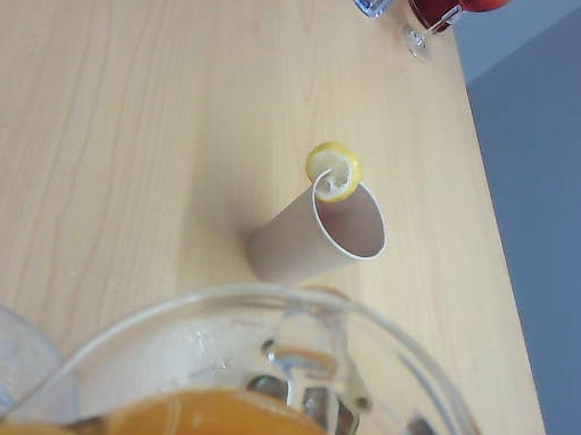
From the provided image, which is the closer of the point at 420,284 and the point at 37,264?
the point at 37,264

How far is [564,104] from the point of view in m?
2.034

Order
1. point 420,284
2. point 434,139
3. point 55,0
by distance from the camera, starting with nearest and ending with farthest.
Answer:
point 55,0
point 420,284
point 434,139

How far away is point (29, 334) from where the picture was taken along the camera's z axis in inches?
11.61

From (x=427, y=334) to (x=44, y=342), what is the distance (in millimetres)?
375

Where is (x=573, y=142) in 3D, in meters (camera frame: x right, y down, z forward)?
(1.074, -0.284, 1.924)

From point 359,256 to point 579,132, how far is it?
189.7 cm

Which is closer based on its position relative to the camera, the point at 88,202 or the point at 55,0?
the point at 88,202

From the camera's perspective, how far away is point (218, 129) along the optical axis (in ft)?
1.517

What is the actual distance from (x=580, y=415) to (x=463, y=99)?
1163 mm

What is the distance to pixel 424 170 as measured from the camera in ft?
2.251

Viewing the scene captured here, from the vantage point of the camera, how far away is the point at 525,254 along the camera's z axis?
1.881 metres

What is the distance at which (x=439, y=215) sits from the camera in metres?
0.661

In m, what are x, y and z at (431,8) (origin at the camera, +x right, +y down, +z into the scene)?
(0.236, -0.349, 0.872)

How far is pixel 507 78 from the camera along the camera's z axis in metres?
2.343

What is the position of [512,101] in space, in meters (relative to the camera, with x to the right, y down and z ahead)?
(0.976, -0.510, 2.257)

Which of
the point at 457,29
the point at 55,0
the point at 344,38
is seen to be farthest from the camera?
the point at 457,29

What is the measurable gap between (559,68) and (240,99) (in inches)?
81.35

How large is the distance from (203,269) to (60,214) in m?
0.102

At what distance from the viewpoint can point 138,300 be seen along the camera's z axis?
344 mm

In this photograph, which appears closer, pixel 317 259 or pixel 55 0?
pixel 317 259

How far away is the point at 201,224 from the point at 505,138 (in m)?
2.078

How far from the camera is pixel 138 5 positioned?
46.4 centimetres
